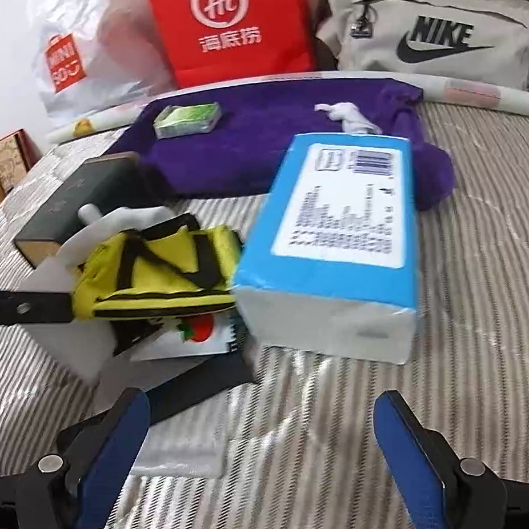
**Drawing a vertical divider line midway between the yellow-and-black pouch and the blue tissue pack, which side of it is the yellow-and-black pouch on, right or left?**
left

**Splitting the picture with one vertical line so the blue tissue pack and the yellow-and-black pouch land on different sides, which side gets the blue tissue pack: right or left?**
right

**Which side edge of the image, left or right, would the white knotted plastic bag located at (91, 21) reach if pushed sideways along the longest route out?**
right

